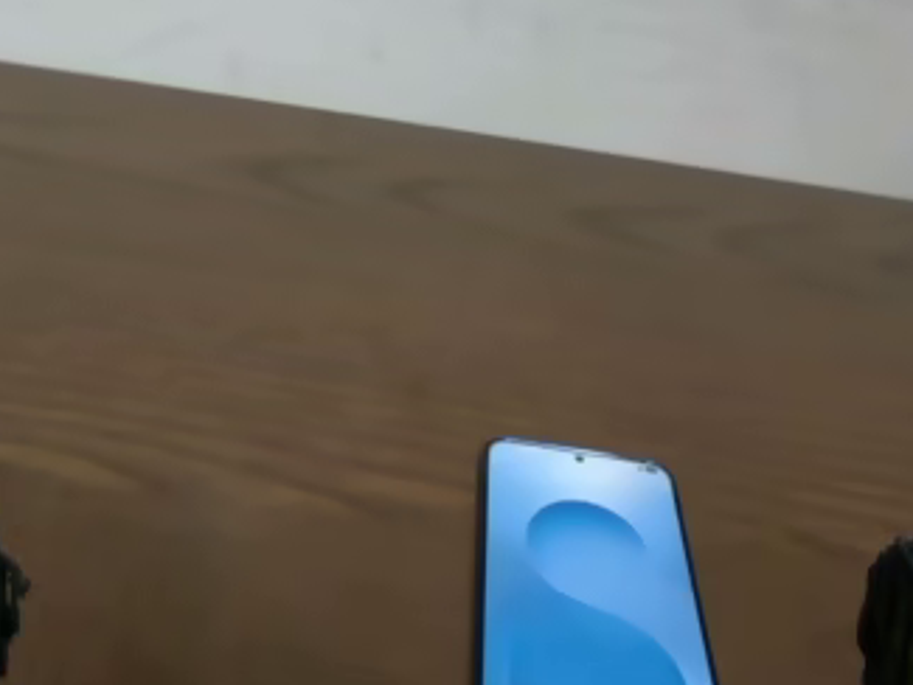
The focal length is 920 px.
measured fingertip distance to the phone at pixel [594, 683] = 20.1cm
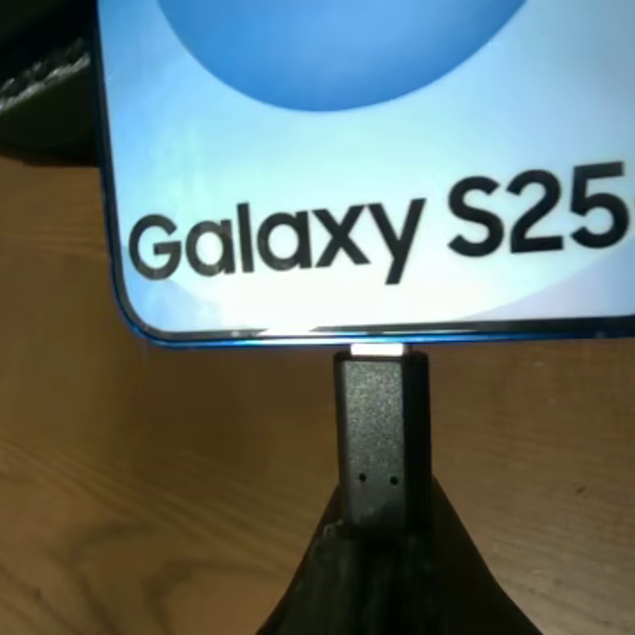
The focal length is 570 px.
measured fingertip distance to the phone = 6.0cm
